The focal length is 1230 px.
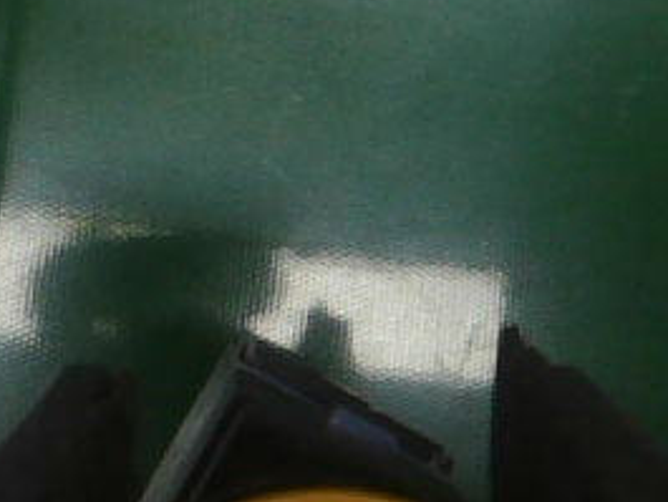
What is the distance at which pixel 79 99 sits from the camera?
0.661ft

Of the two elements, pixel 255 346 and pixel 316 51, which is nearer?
pixel 255 346

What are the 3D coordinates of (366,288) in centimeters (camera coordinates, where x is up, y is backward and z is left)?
(-0.6, -20.6, -0.5)

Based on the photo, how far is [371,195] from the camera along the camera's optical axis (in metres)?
0.207

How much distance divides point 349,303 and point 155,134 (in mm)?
43

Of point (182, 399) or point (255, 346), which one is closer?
point (255, 346)

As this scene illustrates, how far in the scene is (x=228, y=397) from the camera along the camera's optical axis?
0.505ft

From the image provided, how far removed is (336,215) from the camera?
0.676 ft

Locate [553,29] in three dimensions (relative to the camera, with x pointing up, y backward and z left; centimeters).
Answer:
(3.8, -21.1, -3.8)

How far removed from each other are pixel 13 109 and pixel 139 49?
0.075 ft

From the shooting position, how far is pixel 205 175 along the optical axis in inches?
8.02

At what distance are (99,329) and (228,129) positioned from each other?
0.039 metres

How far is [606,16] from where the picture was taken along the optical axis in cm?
21.2

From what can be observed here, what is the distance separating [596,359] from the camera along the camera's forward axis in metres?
0.210

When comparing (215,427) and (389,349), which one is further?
(389,349)

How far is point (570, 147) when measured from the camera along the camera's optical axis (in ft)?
0.691

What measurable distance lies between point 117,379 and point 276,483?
3.8 cm

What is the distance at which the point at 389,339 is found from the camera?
8.13 inches

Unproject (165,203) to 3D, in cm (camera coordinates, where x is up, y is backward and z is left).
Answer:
(0.8, -20.3, 2.8)

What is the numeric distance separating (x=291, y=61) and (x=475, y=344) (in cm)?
5.6

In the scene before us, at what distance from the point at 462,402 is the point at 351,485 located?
0.060m
